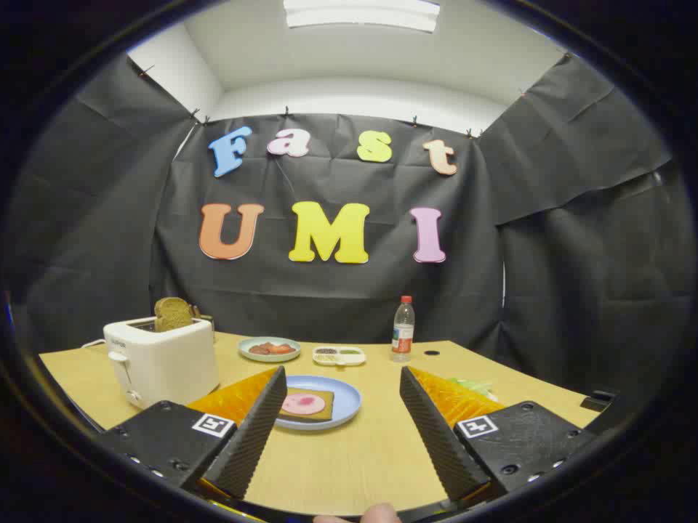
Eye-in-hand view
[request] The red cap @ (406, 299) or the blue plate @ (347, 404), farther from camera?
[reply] It's the red cap.
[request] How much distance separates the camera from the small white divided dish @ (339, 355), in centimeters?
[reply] That's 67.1 cm.
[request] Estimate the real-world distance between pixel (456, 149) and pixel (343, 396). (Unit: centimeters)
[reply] Estimated: 146.5 cm.
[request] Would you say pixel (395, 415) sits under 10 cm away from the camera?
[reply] No.
